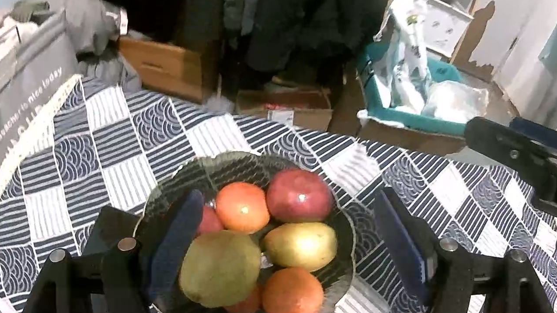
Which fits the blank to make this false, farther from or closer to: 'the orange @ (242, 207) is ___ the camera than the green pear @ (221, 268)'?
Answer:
closer to
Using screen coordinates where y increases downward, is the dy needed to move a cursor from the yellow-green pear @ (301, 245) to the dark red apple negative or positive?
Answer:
negative
